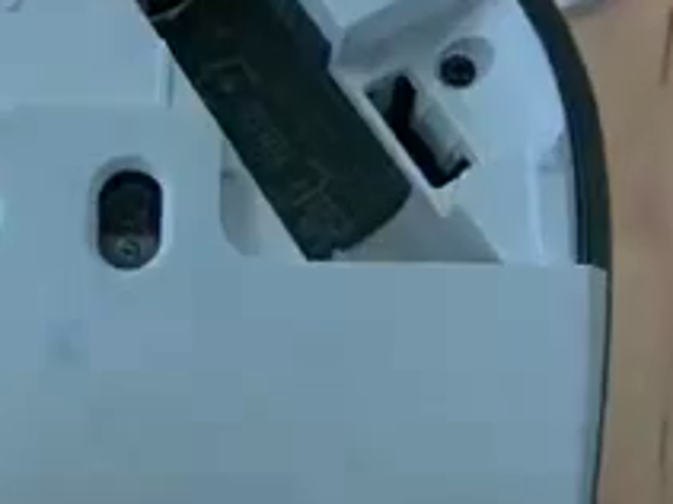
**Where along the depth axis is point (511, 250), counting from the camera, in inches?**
About 3.7 inches.

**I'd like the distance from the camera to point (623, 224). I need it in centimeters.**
About 16.9 centimeters.

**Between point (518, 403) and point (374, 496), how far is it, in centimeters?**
About 1.3 centimeters.

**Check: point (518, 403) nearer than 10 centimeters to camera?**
Yes.

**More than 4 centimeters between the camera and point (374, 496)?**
Yes.

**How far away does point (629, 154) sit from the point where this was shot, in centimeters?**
About 17.7 centimeters.

